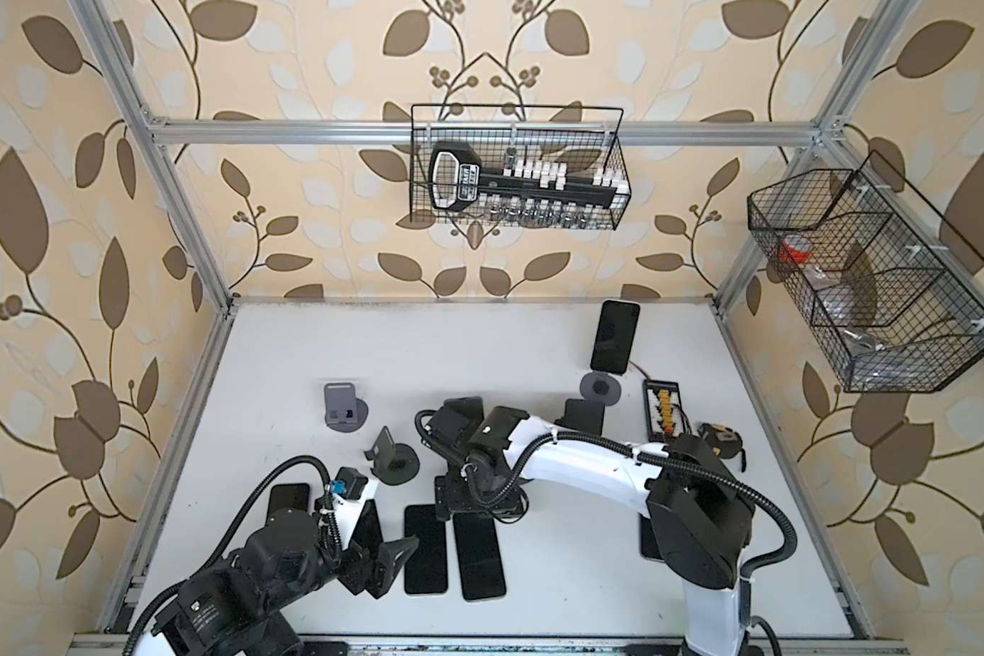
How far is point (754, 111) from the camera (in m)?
0.924
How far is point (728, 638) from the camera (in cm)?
59.8
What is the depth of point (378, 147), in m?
0.971
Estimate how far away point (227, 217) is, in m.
1.107
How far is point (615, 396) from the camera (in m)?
1.065
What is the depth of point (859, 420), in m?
0.887
